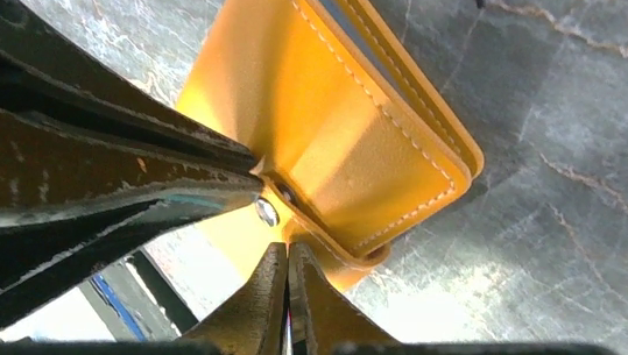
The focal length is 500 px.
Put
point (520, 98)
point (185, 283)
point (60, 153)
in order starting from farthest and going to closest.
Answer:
point (185, 283) > point (520, 98) > point (60, 153)

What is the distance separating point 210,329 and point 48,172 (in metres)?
0.036

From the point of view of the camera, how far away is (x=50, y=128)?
8.0cm

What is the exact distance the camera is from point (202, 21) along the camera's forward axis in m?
0.163

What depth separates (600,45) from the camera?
92 millimetres

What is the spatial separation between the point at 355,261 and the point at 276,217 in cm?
2.6

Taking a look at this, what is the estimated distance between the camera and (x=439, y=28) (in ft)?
0.362

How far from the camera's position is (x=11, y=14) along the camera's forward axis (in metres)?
0.081

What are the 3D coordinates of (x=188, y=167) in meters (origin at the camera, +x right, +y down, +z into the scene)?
(-0.029, -0.002, 0.114)

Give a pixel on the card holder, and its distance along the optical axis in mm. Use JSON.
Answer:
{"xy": [351, 134], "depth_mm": 118}

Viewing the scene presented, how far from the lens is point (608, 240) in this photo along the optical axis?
0.344ft

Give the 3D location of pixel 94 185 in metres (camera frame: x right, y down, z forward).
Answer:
(-0.038, 0.001, 0.085)

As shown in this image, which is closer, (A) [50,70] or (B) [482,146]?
(A) [50,70]

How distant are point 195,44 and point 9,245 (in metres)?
0.095

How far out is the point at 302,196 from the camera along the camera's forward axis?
0.137 metres

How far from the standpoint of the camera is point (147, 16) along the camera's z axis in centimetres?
18.3

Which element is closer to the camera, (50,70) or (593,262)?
(50,70)

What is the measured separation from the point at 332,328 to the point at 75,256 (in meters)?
0.073
